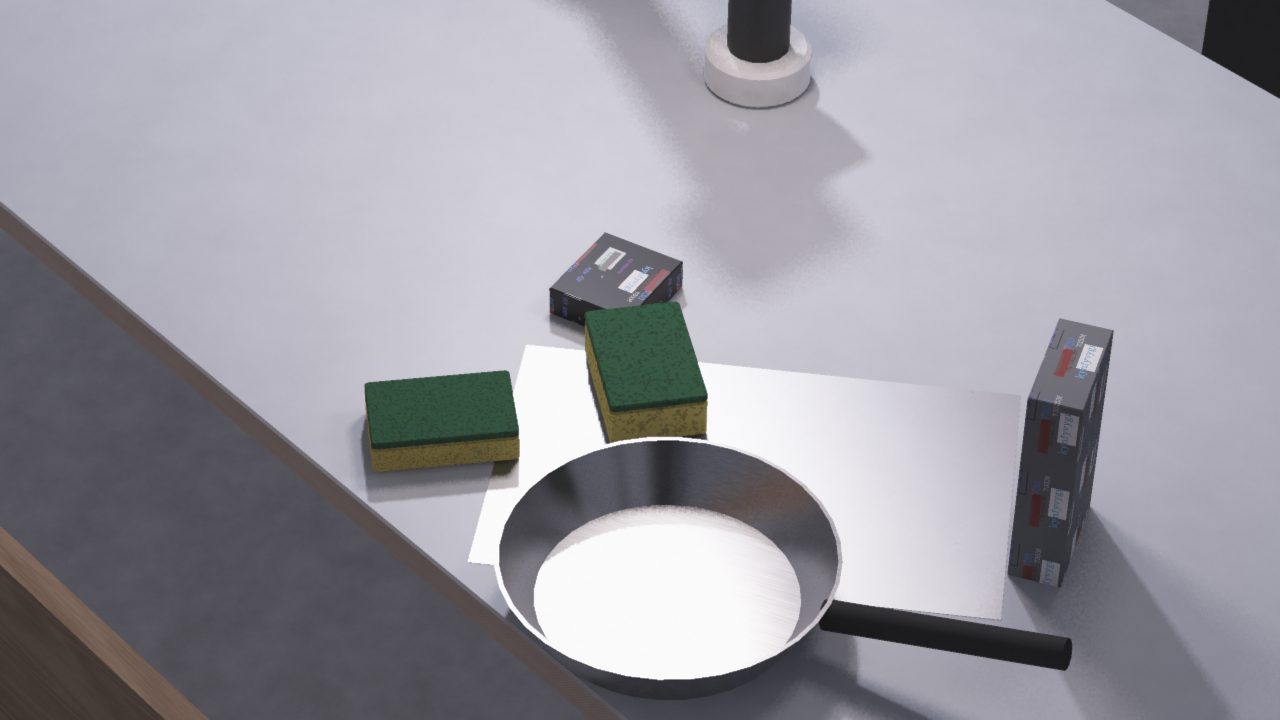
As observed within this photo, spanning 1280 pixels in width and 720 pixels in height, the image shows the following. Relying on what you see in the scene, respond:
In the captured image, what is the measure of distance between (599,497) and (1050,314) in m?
0.415

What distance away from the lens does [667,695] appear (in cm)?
215.3

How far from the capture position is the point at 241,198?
258.1 cm

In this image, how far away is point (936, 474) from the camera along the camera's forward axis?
2337 millimetres

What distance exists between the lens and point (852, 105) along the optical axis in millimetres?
2685

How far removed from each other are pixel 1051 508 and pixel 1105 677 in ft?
0.397

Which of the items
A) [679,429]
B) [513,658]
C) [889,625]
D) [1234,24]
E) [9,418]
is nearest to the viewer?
[889,625]

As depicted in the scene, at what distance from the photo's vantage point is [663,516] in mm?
2295

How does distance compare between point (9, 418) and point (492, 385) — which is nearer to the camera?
point (492, 385)

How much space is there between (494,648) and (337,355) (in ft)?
3.597

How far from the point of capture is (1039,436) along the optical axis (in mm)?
2168

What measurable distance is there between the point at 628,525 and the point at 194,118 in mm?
611

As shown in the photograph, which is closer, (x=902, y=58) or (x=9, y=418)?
(x=902, y=58)

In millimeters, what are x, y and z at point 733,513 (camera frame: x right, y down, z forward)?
(67, 110, 2294)

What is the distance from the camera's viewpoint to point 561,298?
245.7 centimetres

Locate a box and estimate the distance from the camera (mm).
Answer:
(614, 279), 2465 mm

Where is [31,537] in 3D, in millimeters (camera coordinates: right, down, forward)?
(-684, 200, 3608)

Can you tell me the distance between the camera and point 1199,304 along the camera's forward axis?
8.166 ft
